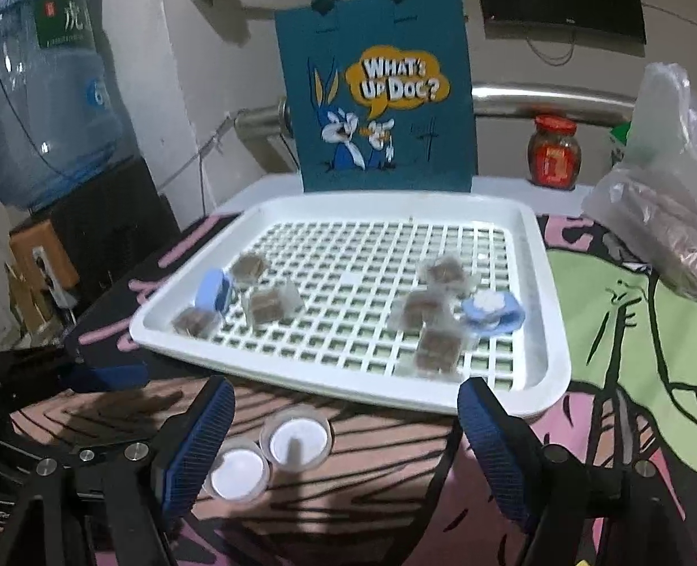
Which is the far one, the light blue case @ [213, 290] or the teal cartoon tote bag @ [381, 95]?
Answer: the teal cartoon tote bag
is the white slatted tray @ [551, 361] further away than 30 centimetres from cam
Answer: nope
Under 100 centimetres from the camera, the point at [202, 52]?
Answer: yep
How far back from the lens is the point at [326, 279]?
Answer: about 29.9 centimetres
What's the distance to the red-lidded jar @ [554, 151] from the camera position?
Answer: about 39.6 centimetres
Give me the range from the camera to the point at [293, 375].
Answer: about 18.2 centimetres
